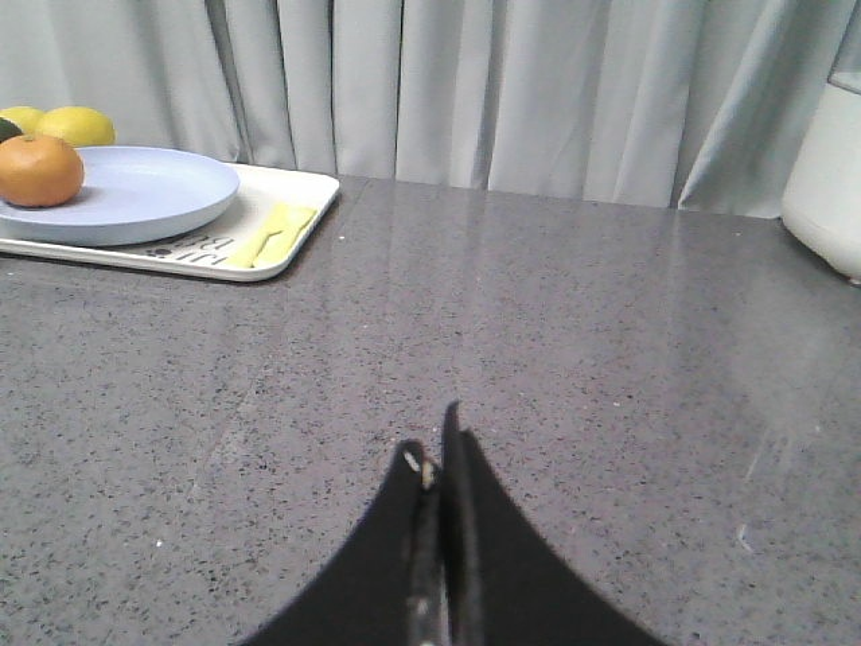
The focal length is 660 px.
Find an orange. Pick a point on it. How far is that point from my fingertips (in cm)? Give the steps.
Where the fingertips would meet: pixel (443, 489), depth: about 11.7 cm
Orange: pixel (41, 167), depth: about 57.6 cm
Ahead = object depth - fingertip depth = 57.6 - 11.7 = 45.9 cm
Right of the fingertips: about -33.5 cm
Down from the fingertips: about -15.2 cm
Distance = sqrt(ahead^2 + right^2 + down^2) = sqrt(45.9^2 + (-33.5)^2 + (-15.2)^2) = 58.8 cm
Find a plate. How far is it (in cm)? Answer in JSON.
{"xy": [141, 194], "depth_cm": 66.6}
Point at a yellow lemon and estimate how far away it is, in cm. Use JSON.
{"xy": [78, 124], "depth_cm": 69.1}
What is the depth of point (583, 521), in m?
0.325
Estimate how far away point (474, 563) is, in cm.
7.6
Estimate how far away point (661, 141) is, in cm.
75.7
